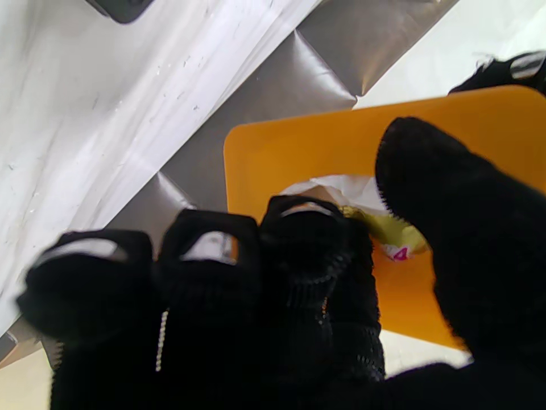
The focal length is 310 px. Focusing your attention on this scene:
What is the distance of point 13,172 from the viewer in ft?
0.780

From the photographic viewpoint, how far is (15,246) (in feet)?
1.114

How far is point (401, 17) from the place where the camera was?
654 millimetres

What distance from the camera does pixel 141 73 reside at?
0.927ft

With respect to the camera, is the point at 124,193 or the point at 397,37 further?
the point at 397,37

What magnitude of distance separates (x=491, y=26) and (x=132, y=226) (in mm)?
865

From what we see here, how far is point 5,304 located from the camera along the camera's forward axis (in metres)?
0.474

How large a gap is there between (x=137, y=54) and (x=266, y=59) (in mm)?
418

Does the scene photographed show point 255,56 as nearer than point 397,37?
Yes

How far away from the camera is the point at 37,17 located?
0.515 feet

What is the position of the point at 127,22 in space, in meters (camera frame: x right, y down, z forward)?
(-0.087, -0.109, 0.181)

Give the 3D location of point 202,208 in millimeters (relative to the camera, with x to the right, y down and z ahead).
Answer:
(-144, 6, 625)

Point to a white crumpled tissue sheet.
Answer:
(336, 188)

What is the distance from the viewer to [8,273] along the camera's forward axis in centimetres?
38.6

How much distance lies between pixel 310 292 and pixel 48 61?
0.714 ft

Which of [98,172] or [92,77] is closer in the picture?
[92,77]

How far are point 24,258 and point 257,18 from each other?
0.444 meters

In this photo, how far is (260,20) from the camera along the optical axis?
1.408 ft
